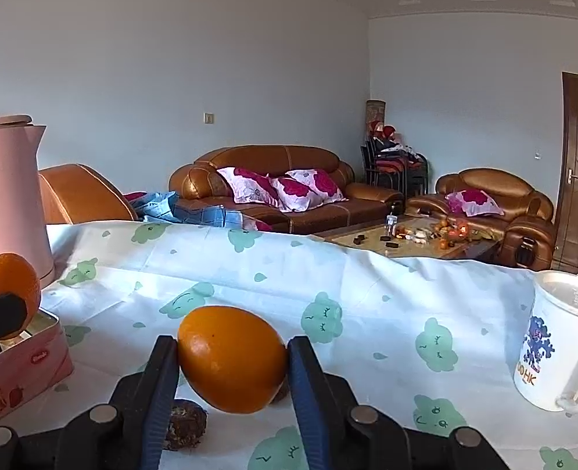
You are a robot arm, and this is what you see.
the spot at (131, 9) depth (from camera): 220 centimetres
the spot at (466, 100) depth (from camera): 366 centimetres
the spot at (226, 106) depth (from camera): 303 centimetres
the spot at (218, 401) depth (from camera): 11 centimetres
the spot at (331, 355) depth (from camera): 31 centimetres
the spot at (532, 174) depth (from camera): 327 centimetres
